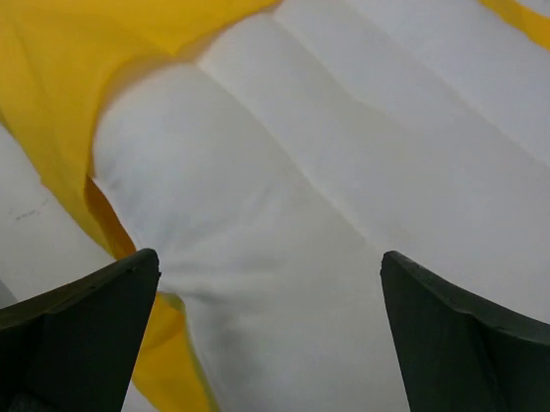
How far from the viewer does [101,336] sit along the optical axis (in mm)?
106

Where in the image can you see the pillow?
[354,172]

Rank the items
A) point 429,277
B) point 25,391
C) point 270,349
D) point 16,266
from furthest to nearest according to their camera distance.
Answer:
1. point 16,266
2. point 270,349
3. point 429,277
4. point 25,391

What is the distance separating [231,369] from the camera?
0.240m

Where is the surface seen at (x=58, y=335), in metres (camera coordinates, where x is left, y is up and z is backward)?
(0.048, -0.029, -0.086)

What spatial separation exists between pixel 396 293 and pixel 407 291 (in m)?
0.012

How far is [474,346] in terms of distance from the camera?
7.7 centimetres

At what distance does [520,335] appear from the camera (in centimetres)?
6.9

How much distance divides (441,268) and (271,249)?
0.388 ft

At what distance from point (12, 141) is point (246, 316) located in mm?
372

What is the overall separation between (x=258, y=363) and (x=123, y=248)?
13.2 cm

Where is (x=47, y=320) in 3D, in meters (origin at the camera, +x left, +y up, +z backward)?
(0.048, -0.024, -0.082)

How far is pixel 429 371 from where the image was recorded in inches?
3.96

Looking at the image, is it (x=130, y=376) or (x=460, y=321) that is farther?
(x=130, y=376)

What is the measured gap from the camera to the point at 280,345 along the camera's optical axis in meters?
0.237

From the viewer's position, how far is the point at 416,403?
0.362 ft

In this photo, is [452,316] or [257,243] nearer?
[452,316]

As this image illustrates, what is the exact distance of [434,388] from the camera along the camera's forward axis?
0.097 meters
